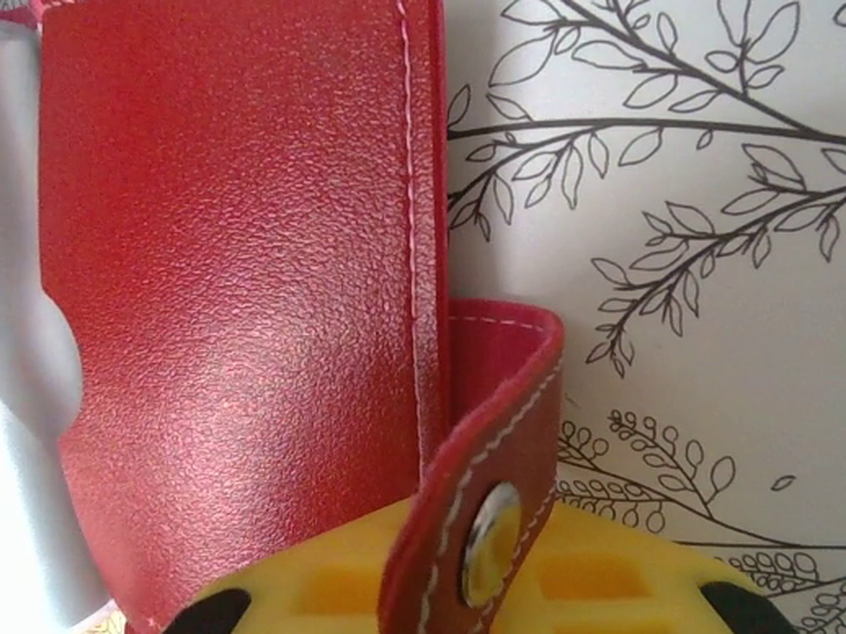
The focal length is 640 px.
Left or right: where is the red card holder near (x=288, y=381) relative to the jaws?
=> left
